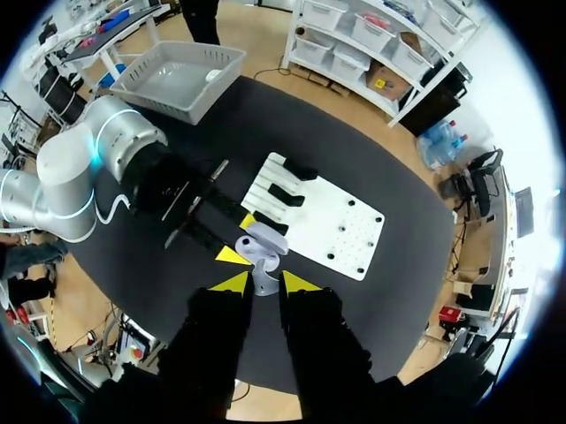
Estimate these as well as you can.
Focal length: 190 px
Tell me how far into the scene the point at (393, 202) sits, measured from the camera. (Unit: mm) A rough figure will do. Don't use digits.
three hundred ninety-six millimetres
Does the point at (128, 309) or the point at (257, 63) sit farther from the camera?
the point at (257, 63)
Pick the nearer of the point at (330, 120) and the point at (347, 239).
the point at (347, 239)
In this picture, how far from the camera is the point at (168, 343)? (Unit: mm) A rough figure will do. Don't use digits.
two hundred seventy-two millimetres
What's the depth to the point at (252, 159)? (Unit: mm) A rough figure will do. Don't use digits.
three hundred seventy-six millimetres
how far is the point at (168, 343) from the point at (347, 239) in real life
(Unit: mm) A rough figure will do. Don't use digits.
four hundred forty-four millimetres
